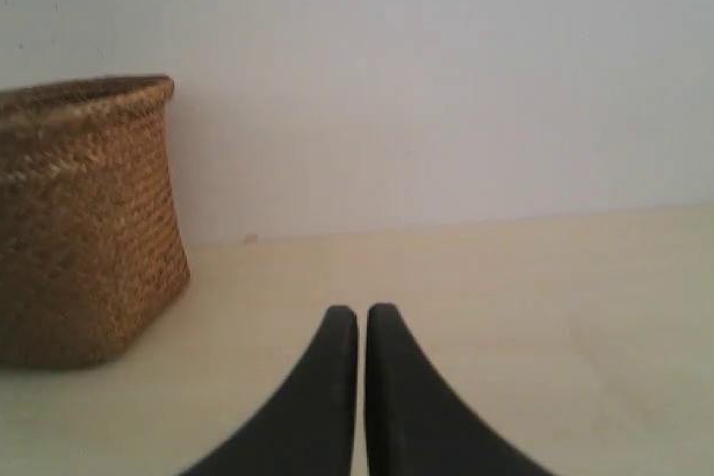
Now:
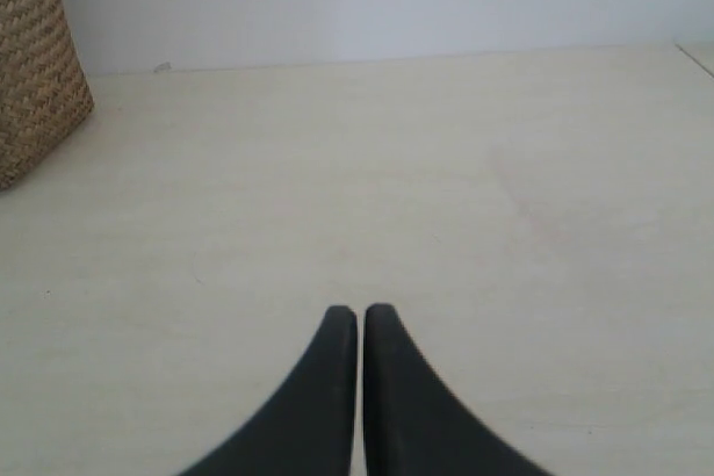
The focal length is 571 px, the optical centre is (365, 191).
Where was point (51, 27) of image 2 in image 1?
[162, 215]
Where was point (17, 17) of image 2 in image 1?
[137, 211]
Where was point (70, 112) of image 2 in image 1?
[171, 286]
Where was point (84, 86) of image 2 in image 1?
[184, 261]
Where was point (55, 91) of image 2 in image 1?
[160, 269]
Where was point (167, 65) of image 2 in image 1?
[255, 236]
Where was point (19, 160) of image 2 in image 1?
[124, 334]
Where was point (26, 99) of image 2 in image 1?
[136, 279]
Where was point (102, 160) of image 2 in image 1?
[195, 332]
